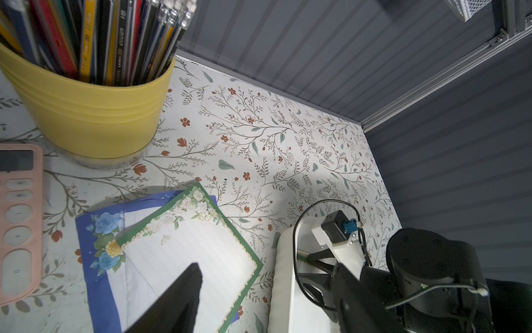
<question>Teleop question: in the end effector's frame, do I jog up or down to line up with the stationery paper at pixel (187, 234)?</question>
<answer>Down.</answer>
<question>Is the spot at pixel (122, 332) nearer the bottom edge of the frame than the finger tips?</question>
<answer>Yes.</answer>
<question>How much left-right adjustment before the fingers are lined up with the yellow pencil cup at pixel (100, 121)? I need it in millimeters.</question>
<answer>134 millimeters left.</answer>
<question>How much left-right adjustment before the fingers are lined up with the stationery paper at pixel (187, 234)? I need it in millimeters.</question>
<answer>107 millimeters left.</answer>
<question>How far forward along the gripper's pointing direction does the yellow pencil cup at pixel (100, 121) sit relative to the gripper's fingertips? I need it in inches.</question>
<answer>Approximately 3.5 inches.</answer>
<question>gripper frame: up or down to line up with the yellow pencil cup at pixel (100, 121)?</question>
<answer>Up.</answer>
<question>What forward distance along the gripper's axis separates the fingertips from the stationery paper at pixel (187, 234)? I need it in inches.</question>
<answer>Approximately 5.0 inches.</answer>
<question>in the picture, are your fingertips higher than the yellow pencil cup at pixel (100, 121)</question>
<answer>No.</answer>
